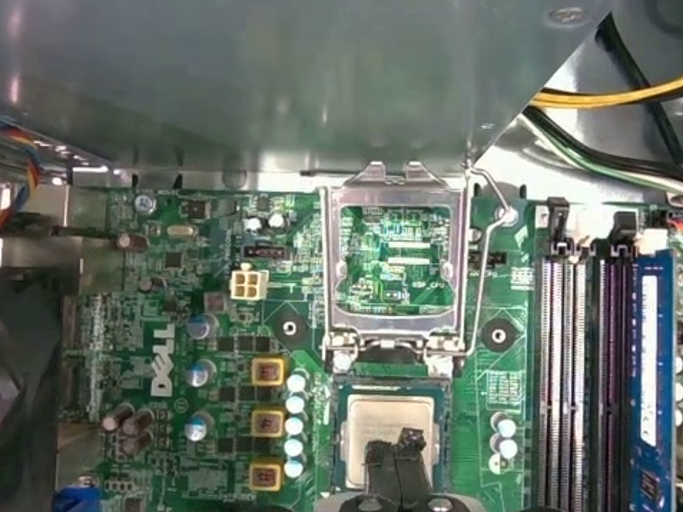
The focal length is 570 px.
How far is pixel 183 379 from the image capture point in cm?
20.9

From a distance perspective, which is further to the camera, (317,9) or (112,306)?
(112,306)

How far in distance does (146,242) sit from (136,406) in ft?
0.197

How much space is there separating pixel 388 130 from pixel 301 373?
9.8 centimetres

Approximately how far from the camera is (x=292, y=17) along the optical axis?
8.2 centimetres

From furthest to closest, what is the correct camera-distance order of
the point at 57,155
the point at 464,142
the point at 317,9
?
the point at 57,155 → the point at 464,142 → the point at 317,9

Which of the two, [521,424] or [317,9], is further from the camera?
[521,424]

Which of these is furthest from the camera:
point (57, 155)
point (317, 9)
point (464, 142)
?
point (57, 155)

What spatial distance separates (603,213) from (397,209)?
2.76 inches

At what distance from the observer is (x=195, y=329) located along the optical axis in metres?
0.200

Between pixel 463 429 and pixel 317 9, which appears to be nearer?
pixel 317 9

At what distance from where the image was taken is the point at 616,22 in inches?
8.36

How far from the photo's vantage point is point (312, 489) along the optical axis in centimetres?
20.4

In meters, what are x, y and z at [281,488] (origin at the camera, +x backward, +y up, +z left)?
(-0.205, -0.083, 0.021)

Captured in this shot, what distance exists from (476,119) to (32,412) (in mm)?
139

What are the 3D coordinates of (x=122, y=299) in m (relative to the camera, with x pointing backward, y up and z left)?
(-0.212, -0.016, 0.081)

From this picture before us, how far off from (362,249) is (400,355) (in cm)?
4.0

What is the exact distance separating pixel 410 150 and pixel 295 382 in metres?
0.089

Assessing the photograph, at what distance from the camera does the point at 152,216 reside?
0.212 meters

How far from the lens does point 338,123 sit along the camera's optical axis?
140 mm

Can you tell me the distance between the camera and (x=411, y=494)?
0.123m

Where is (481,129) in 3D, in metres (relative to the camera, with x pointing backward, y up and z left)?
(-0.141, 0.032, -0.035)

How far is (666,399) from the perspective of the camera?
6.62 inches
